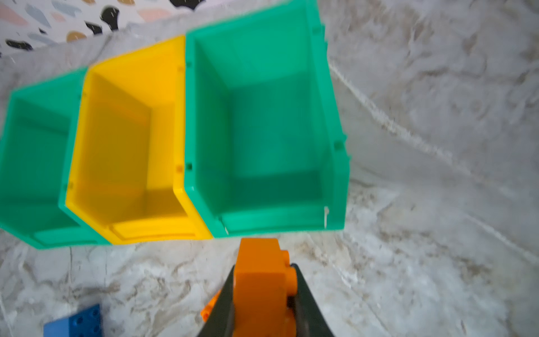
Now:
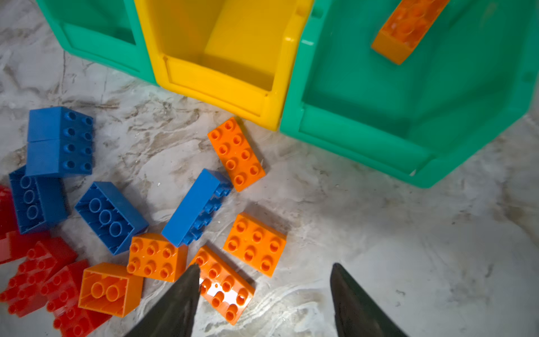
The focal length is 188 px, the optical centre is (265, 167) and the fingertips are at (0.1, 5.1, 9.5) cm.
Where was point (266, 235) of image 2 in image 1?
out of view
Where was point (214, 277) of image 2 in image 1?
out of view
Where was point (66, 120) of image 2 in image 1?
[74, 327]
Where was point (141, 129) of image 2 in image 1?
[141, 309]
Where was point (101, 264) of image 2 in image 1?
out of view
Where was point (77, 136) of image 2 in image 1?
[86, 334]
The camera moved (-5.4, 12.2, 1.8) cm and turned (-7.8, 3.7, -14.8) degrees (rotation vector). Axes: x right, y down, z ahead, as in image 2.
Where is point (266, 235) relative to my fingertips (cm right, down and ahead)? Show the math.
Same point in image 1: out of view, so can't triangulate
Depth ≈ 16.3 cm
Right of the camera ≈ 0.1 cm
Down from the camera ≈ 5.5 cm
Offset = (right, down, depth) - fingertips = (0.1, 5.5, 16.3) - (0.1, 5.1, 9.5) = (0.0, 0.4, 6.8) cm
Would the fingertips close on that exact spot? no
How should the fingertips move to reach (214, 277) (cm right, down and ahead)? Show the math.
Same point in image 1: out of view, so can't triangulate
Depth ≈ 17.1 cm
Right of the camera ≈ -4.6 cm
Down from the camera ≈ 9.3 cm
Offset = (right, down, depth) - fingertips = (-4.6, 9.3, 17.1) - (0.1, 5.1, 9.5) = (-4.7, 4.2, 7.6) cm
Would the fingertips close on that exact spot? no
